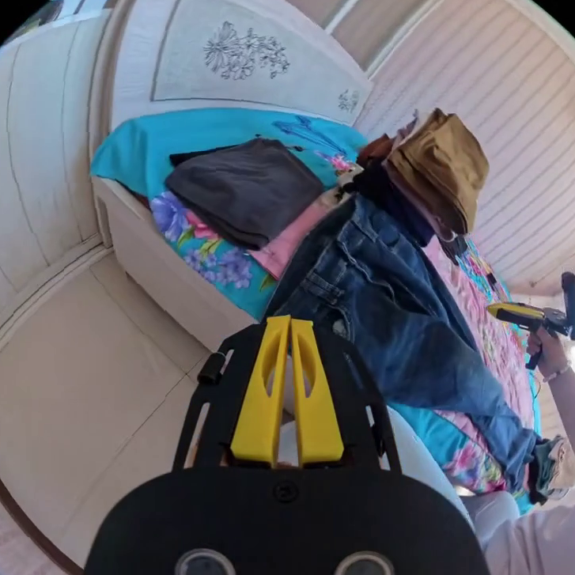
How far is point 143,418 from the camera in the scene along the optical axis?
0.550 m

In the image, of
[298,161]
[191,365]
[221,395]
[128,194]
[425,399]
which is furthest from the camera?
[191,365]

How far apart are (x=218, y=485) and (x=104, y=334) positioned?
88.3 cm

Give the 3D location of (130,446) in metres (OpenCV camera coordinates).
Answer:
(-0.506, 0.475, 0.479)

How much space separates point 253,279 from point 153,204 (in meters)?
0.236

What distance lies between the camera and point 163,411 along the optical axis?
589 millimetres

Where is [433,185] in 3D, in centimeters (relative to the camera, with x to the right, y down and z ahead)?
(28.5, -21.3, 36.8)

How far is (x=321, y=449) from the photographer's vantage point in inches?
2.17

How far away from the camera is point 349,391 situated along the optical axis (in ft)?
0.244

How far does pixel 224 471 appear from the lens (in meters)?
0.044

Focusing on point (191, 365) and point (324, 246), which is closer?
point (324, 246)

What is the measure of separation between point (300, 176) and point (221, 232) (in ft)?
0.836

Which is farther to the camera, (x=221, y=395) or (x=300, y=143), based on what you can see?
(x=300, y=143)

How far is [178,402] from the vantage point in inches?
24.59

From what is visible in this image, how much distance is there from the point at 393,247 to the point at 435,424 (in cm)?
37.5

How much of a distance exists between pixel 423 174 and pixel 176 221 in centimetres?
47.5

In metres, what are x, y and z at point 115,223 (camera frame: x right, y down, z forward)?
(-0.473, -0.191, 0.502)

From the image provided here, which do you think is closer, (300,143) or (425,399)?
(425,399)

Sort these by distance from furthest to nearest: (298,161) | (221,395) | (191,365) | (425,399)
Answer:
(191,365)
(298,161)
(425,399)
(221,395)

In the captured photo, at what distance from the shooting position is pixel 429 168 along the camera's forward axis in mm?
363

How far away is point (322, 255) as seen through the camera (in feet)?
1.133

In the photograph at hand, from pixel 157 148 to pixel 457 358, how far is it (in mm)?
708

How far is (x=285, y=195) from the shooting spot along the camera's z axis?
0.419 m
